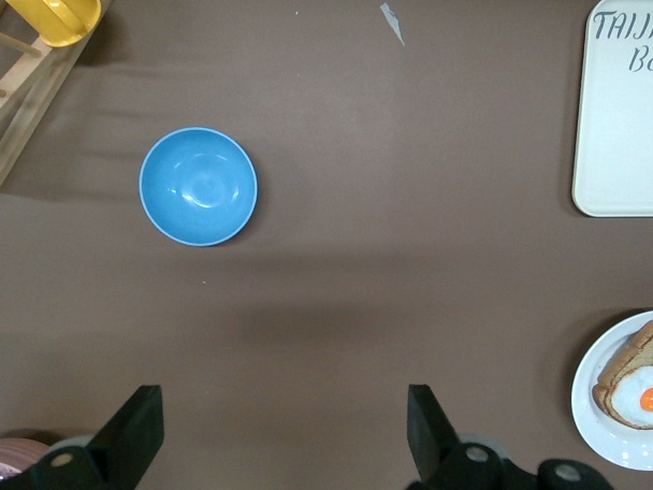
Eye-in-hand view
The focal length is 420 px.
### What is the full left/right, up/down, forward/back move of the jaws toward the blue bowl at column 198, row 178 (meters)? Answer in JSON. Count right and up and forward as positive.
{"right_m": -0.131, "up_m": 0.103, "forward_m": 0.356}

